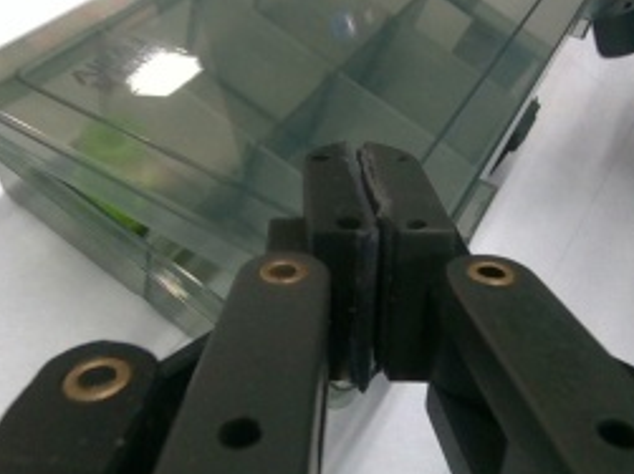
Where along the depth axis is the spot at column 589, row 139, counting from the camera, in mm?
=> 293 millimeters.
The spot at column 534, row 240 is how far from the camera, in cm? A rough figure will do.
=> 24 centimeters.
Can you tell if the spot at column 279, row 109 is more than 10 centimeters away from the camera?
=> Yes.
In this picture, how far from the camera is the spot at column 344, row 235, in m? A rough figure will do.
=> 0.09 meters.
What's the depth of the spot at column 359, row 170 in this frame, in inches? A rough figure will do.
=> 4 inches.
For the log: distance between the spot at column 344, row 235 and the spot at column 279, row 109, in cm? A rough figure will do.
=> 12 centimeters.
